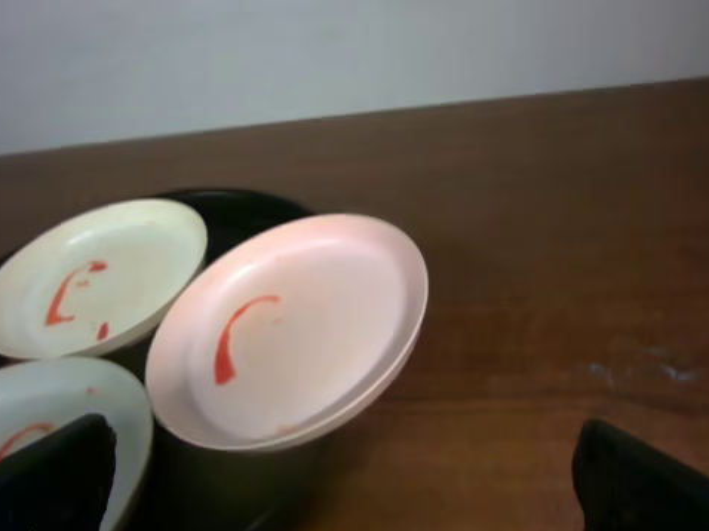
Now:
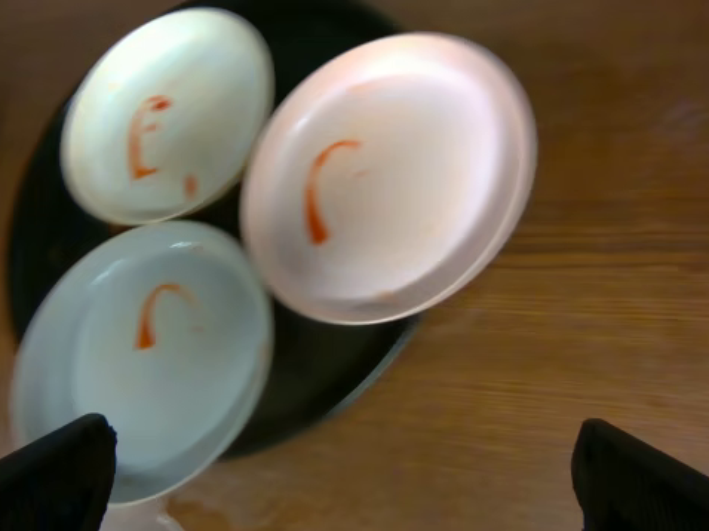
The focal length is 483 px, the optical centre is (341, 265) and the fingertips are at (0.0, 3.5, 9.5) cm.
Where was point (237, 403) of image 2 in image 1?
out of view
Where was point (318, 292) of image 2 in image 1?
[211, 428]
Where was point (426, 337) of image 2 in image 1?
[330, 489]
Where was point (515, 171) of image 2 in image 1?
[417, 315]
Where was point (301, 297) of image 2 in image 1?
[192, 430]
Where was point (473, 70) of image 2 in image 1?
[389, 243]
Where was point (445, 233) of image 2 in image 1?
[351, 370]
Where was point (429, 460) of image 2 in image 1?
out of view
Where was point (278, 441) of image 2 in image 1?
out of view
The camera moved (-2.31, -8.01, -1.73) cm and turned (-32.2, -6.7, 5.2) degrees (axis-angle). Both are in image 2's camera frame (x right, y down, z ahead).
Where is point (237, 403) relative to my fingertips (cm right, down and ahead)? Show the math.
Match in image 1: out of view, so can't triangulate
Depth ≈ 29.3 cm
Right of the camera = (x − centre x) × depth ÷ focal length = (237 − 341) × 29.3 ÷ 483 = -6.3 cm
Down from the camera = (y − centre y) × depth ÷ focal length = (403 − 265) × 29.3 ÷ 483 = 8.4 cm
Offset = (right, down, depth) − fingertips = (-6.3, 8.4, 29.3) − (0.0, 3.5, 9.5) = (-6.3, 4.9, 19.8) cm
Would closing now pinch that exact spot? no
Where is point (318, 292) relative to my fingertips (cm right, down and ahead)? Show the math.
Match in image 1: (211, 428)
Lens distortion: small
With the camera's turn undone = (211, 428) rotated by (32.2, 6.7, -5.2) degrees = (276, 156)
Shift in y = 156 − 292 = -136 px
Pixels from centre = 156 − 265 = -109 px
Depth = (focal length × move down − pixels from centre × move ahead) ÷ shift = (483 × (-8.01) − (-109) × (-1.73)) ÷ (-136) = (-3868.83 − 188.57) ÷ (-136) = -4057.4 ÷ (-136) = 29.8 cm
Right of the camera = (x − centre x) × depth ÷ focal length = (318 − 341) × 29.8 ÷ 483 = -1.4 cm
Down from the camera = (y − centre y) × depth ÷ focal length = (292 − 265) × 29.8 ÷ 483 = 1.7 cm
Offset = (right, down, depth) − fingertips = (-1.4, 1.7, 29.8) − (0.0, 3.5, 9.5) = (-1.4, -1.8, 20.3) cm
Would closing now pinch that exact spot? no
